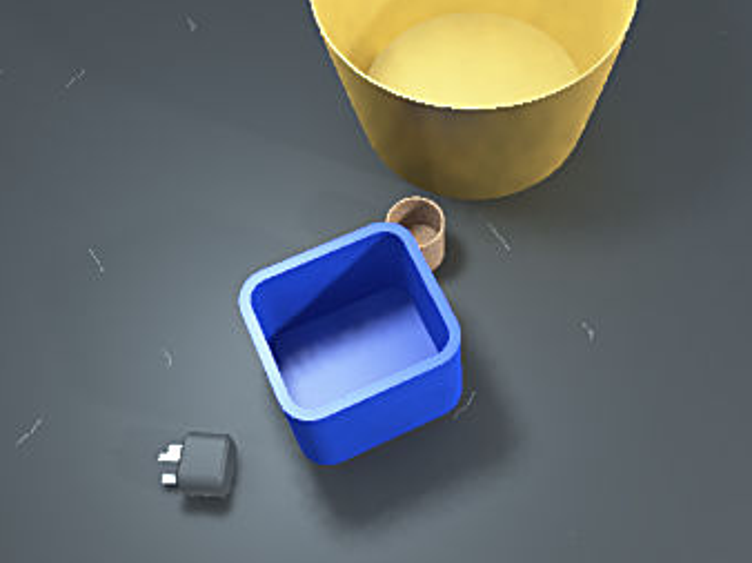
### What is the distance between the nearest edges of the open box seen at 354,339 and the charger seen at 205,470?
around 43 mm

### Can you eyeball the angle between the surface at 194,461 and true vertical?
around 89°

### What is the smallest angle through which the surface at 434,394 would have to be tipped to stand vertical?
around 0°

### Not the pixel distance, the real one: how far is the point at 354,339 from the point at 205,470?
around 154 mm

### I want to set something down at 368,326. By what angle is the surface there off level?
around 0°

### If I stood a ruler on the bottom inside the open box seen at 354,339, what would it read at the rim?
around 99 mm

